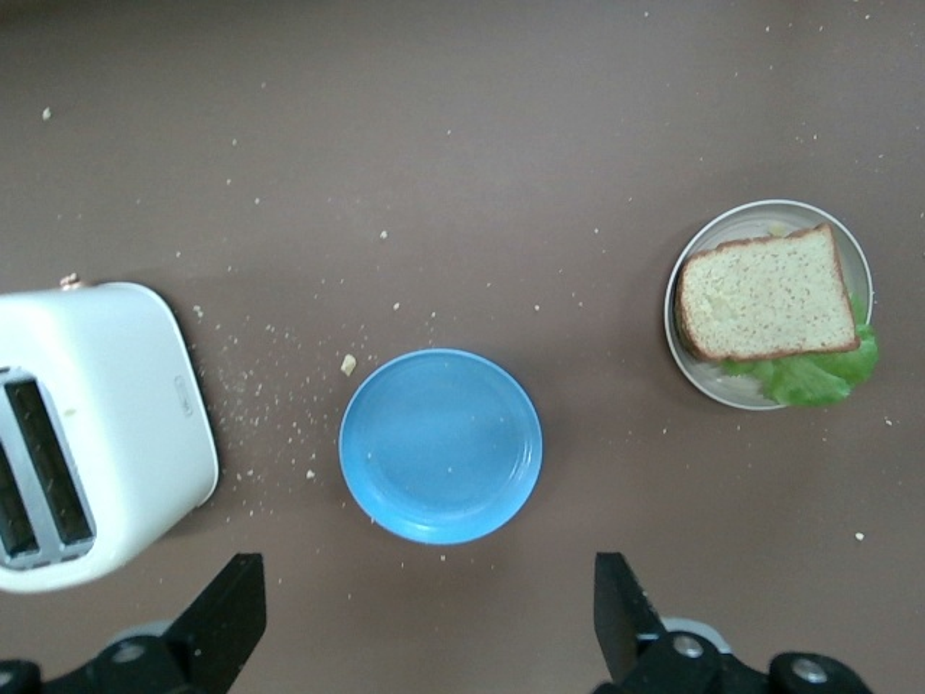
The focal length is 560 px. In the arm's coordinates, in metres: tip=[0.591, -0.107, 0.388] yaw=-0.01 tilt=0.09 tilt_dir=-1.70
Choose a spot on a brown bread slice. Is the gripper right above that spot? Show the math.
Brown bread slice: pixel (762, 295)
Going straight down, the gripper lands at: (461, 344)
Gap right in the picture: about 0.269 m
Gap up in the picture: about 0.047 m
Picture right, in the arm's axes = (cos(yaw), sin(yaw)) = (cos(-0.01), sin(-0.01)) = (1.000, -0.010)
Picture up, in the arm's axes = (-sin(yaw), cos(yaw)) = (0.010, 1.000)
Move = gap right * picture right + gap up * picture up = 0.269 * (1.000, -0.010) + 0.047 * (0.010, 1.000) = (0.269, 0.044) m
Target = tip + move = (0.591, -0.107) + (0.269, 0.044) = (0.860, -0.063) m
Length of the move = sqrt(0.269^2 + 0.044^2) = 0.273 m
Lined up (within 0.02 m)? 0.273 >= 0.02, so no
